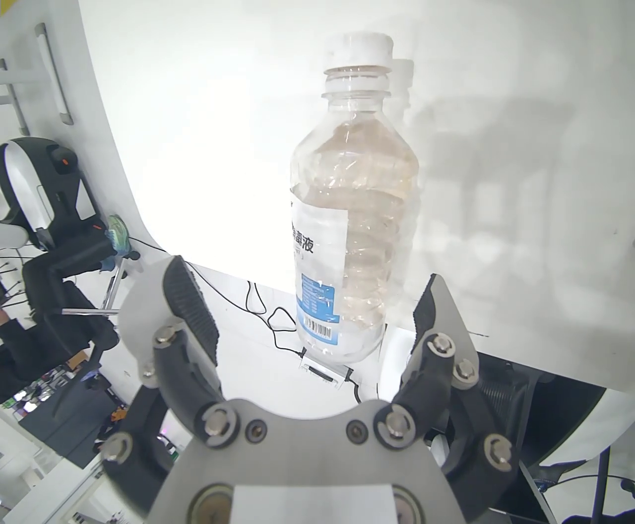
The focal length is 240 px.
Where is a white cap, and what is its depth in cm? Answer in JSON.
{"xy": [359, 51], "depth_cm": 8.2}
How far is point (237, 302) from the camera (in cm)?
130.7
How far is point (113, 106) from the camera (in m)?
0.216
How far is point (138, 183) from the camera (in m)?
0.255
